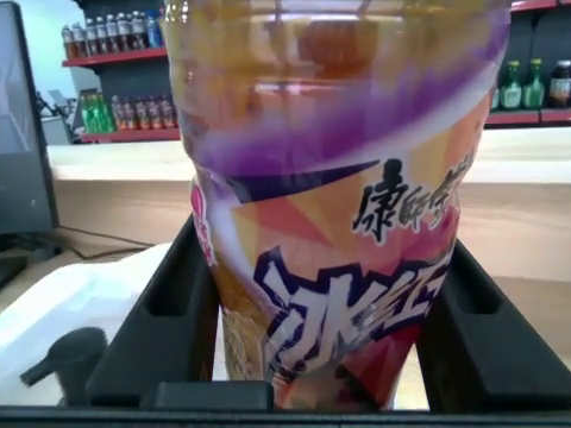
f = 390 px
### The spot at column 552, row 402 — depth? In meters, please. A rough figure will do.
roughly 0.06 meters

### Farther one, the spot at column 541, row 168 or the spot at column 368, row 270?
the spot at column 541, row 168

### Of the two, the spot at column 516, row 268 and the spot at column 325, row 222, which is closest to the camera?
the spot at column 325, row 222

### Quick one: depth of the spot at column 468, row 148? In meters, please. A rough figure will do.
roughly 0.07 meters

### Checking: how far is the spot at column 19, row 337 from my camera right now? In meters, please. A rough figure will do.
roughly 0.21 meters

